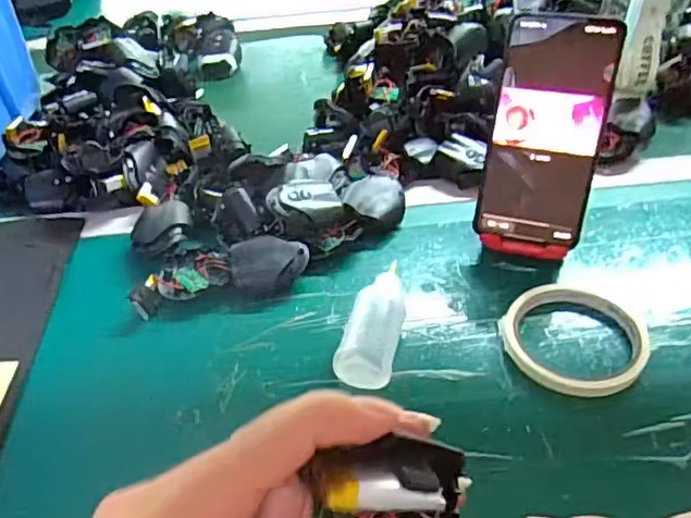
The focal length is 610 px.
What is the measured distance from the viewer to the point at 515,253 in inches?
19.44

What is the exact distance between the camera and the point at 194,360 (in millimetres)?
433

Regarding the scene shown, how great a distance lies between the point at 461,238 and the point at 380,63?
10.22 inches

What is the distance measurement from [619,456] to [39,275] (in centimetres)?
44.4

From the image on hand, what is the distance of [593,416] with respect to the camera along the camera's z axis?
1.297 feet

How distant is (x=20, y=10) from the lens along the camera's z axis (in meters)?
0.97

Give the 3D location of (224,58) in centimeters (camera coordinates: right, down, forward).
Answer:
(-15.5, -25.7, 78.0)

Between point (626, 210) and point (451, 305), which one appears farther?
point (626, 210)

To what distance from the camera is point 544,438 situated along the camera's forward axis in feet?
1.26

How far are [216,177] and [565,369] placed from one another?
1.159ft

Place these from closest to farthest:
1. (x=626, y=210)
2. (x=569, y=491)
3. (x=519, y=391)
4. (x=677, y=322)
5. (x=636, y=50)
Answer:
(x=569, y=491)
(x=519, y=391)
(x=677, y=322)
(x=626, y=210)
(x=636, y=50)

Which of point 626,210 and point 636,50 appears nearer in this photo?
point 626,210

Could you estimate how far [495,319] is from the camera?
1.482 ft

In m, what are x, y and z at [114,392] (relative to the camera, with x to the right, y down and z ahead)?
(-0.159, 0.092, 0.416)

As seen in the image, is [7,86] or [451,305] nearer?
[451,305]

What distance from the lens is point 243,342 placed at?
0.44m

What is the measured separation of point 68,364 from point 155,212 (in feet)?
0.50

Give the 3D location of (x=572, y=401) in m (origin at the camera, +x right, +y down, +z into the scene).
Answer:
(0.146, 0.091, 0.402)

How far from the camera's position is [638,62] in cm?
63.5

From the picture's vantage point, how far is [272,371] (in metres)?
0.42

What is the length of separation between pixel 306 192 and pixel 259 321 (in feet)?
0.38

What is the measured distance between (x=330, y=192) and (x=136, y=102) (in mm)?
252

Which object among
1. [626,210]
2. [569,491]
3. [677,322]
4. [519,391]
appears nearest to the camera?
[569,491]
